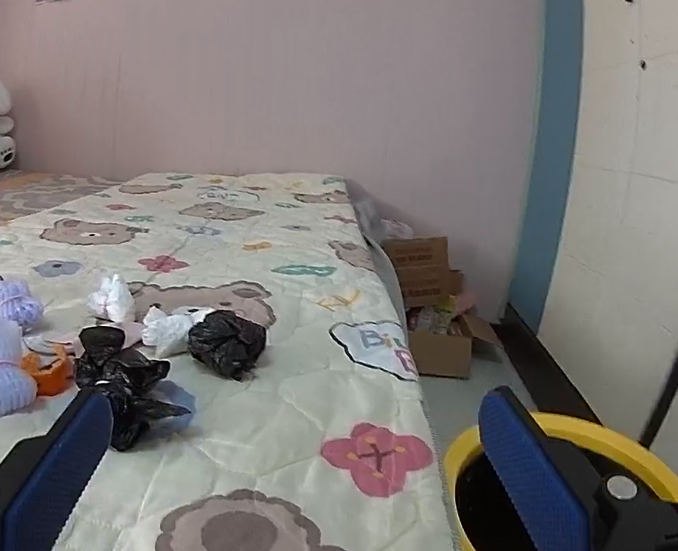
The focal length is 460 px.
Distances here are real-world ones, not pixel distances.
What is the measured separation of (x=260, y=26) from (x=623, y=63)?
137.3cm

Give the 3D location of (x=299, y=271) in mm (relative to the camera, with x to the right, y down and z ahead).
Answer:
(-65, -7, 735)

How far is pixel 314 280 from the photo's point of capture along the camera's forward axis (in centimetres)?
70.0

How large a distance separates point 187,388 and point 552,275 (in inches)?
55.95

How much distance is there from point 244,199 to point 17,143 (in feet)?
4.75

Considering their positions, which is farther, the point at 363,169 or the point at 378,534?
the point at 363,169

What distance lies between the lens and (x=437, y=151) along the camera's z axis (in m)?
1.77

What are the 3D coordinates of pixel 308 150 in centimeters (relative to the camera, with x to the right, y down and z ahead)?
(-12.2, -50.7, 179.4)

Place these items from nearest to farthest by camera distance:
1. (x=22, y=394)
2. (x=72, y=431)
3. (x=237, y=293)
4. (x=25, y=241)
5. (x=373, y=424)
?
(x=72, y=431) < (x=22, y=394) < (x=373, y=424) < (x=237, y=293) < (x=25, y=241)

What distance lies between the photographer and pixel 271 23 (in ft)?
5.36

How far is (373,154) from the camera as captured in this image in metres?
1.78

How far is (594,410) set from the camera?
1074 mm

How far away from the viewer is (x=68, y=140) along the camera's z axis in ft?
5.91

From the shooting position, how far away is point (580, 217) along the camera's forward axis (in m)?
1.30

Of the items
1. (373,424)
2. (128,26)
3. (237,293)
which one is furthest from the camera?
(128,26)

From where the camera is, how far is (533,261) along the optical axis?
5.494 ft

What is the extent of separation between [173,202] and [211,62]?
0.79 metres

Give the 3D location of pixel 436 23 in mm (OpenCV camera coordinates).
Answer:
(415, -1008, 1604)

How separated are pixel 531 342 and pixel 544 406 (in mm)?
277

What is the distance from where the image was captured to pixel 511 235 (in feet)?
6.08

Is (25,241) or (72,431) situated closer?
(72,431)

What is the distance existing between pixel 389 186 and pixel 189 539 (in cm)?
171.6

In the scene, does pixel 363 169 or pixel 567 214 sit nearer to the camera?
pixel 567 214
